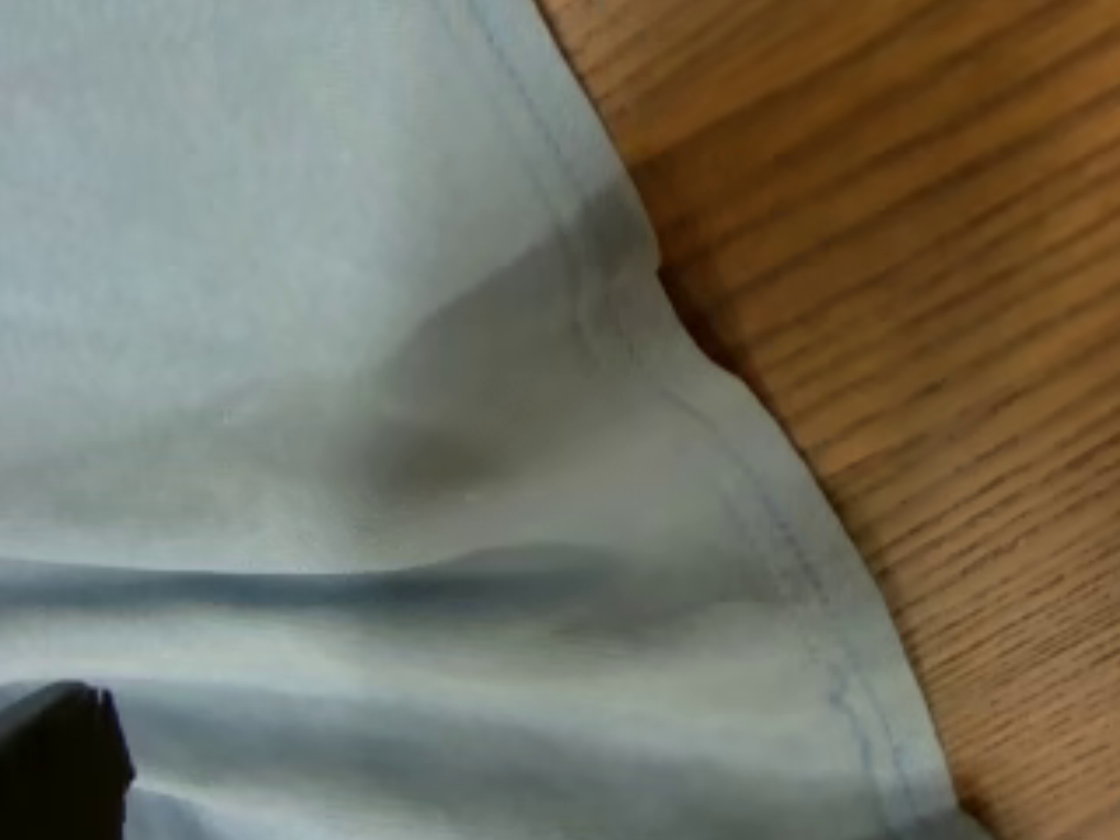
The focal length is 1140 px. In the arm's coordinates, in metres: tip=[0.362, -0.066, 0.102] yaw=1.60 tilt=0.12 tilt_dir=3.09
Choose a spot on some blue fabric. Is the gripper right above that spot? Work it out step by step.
Blue fabric: pixel (120, 358)
Spot straight below the gripper: (649, 337)
Gap right in the picture ≈ -0.096 m
Gap up in the picture ≈ -0.005 m
Picture right, in the arm's axes = (cos(yaw), sin(yaw)) = (cos(1.60), sin(1.60)) = (-0.029, 1.000)
Picture up, in the arm's axes = (-sin(yaw), cos(yaw)) = (-1.000, -0.029)
Move = gap right × picture right + gap up × picture up = -0.096 × (-0.029, 1.000) + (-0.005) × (-1.000, -0.029) = (0.008, -0.096) m
Goal = tip + move = (0.362, -0.066) + (0.008, -0.096) = (0.370, -0.162) m
Distance to move = √(0.008² + (-0.096)²) = 0.096 m
Lined up (within 0.02 m)? 0.096 ≥ 0.02, so no
